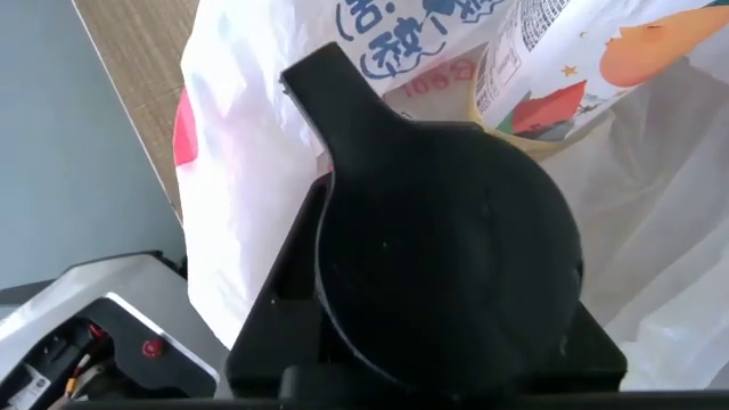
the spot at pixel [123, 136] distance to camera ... 103.9cm
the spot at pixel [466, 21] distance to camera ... 21.0cm
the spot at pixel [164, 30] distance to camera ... 21.7cm
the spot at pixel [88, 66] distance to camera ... 109.8cm
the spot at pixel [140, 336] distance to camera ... 67.7cm
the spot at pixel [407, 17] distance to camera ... 20.2cm
